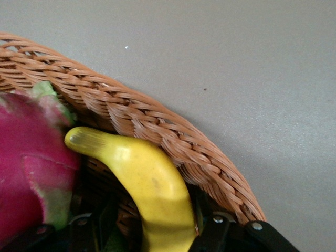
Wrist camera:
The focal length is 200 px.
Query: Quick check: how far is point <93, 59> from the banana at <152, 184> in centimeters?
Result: 13.9 cm.
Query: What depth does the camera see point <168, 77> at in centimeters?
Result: 18.8 cm.
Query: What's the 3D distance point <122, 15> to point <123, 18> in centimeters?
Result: 0.3 cm.
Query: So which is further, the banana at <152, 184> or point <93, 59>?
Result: Point <93, 59>.
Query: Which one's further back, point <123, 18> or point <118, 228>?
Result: Point <123, 18>.
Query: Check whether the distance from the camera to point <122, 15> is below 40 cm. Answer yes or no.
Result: Yes.
